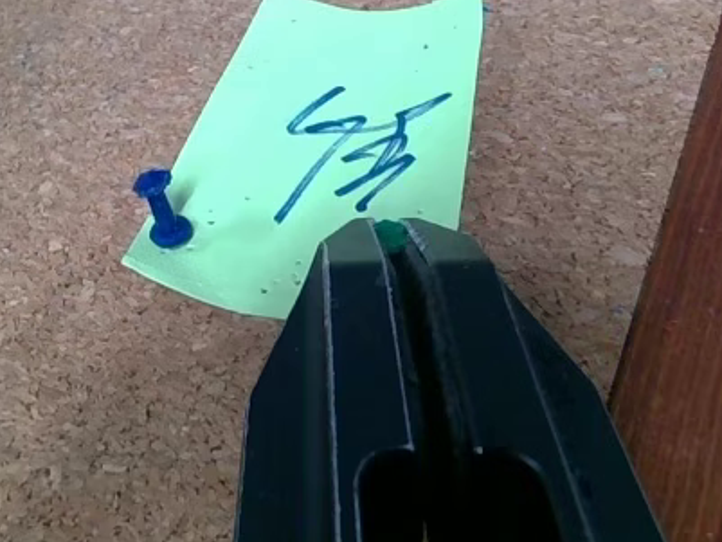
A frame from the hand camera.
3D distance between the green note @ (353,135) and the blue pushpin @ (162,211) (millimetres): 38
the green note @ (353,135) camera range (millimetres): 132
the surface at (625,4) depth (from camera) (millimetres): 149
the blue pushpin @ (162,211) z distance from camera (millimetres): 117
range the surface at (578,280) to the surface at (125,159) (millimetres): 86
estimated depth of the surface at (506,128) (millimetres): 131
